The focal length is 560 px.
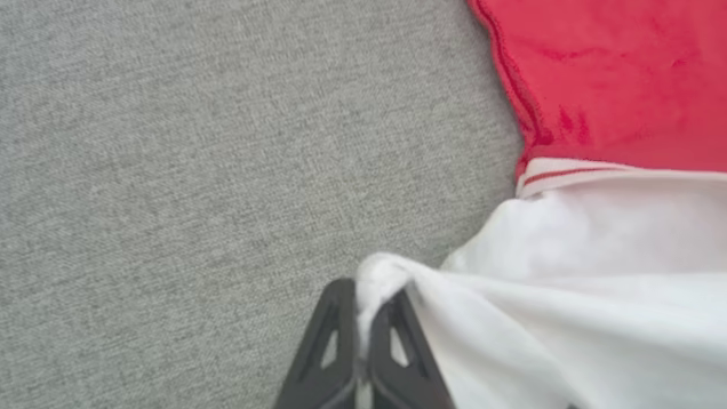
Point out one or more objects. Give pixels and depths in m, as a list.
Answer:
- sleeve [640,321]: 0.111 m

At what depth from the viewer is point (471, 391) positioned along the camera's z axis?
11.0cm

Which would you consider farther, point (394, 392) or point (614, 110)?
point (614, 110)

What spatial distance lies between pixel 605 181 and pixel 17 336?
15.9 cm

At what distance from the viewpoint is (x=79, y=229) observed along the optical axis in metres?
0.151

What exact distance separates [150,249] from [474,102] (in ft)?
0.360

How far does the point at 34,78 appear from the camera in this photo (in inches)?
6.50

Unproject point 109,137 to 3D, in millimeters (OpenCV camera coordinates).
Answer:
(-74, -20, 162)

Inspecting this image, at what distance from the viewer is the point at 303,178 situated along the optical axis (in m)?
0.166

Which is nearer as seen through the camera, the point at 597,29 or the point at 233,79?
the point at 233,79

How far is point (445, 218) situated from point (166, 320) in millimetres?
86

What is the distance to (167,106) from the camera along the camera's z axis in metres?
0.168

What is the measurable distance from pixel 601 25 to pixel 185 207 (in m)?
0.149

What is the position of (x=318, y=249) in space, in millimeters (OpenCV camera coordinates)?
(-13, 13, 160)

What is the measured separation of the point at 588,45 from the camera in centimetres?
19.2

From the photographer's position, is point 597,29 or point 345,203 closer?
point 345,203

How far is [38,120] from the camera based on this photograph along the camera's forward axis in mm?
160

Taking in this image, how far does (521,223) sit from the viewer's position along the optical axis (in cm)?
14.3
